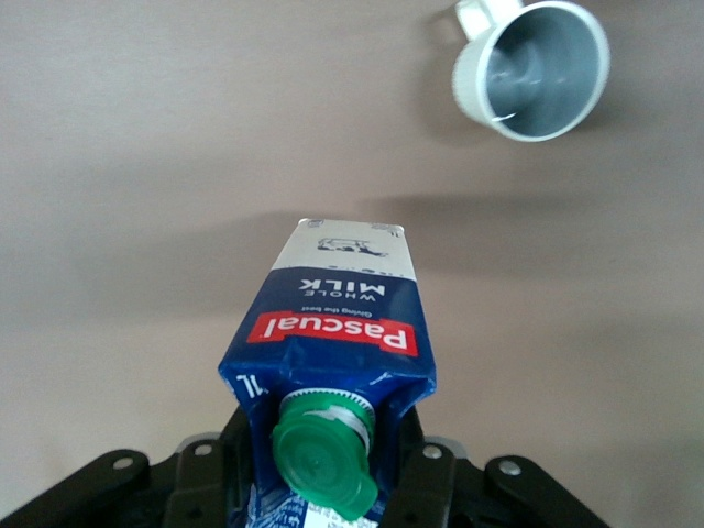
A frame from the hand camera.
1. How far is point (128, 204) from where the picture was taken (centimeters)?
Its depth is about 40.8 centimeters.
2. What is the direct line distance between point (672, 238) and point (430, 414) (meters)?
roughly 0.315 meters
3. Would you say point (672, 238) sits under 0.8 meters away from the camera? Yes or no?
Yes.
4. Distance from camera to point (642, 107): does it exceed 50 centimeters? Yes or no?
No.
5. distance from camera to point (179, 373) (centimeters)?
Around 48.7 centimeters.
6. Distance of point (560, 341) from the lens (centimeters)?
About 46.6 centimeters.
